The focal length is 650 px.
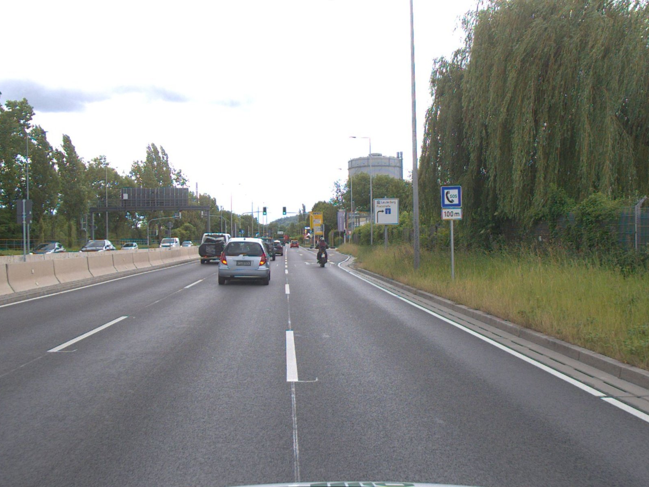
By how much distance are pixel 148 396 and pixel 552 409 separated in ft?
12.9

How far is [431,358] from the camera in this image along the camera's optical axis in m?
8.79

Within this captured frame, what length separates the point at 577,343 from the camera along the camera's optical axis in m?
9.14

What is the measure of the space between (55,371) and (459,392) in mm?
4678

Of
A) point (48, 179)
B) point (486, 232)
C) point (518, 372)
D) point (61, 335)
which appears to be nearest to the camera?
point (518, 372)

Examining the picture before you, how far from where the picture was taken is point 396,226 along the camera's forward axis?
185 ft

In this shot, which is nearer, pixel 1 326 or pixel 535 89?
pixel 1 326

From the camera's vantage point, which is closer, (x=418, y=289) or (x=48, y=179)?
(x=418, y=289)

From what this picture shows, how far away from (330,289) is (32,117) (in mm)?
53029

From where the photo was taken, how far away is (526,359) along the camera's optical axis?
8.67 meters

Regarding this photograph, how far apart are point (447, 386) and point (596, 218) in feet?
41.5

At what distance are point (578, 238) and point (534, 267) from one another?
4.52m

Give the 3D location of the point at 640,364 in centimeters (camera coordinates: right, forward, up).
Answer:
(366, 758, -134)

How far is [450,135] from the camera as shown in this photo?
26.2 meters

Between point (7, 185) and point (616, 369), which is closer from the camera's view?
point (616, 369)

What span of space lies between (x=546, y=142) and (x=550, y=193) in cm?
240

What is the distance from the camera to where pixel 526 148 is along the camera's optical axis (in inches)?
897

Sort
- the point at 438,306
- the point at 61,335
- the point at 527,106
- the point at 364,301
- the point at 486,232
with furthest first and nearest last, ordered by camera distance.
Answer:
1. the point at 486,232
2. the point at 527,106
3. the point at 364,301
4. the point at 438,306
5. the point at 61,335

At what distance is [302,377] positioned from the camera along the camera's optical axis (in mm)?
7505

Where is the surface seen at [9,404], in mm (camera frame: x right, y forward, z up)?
(-2974, 6201, -1440)

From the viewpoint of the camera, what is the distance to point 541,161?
22461mm

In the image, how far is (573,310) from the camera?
10926 mm

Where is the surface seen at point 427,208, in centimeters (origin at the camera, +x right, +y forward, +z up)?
(445, 2830, 145)
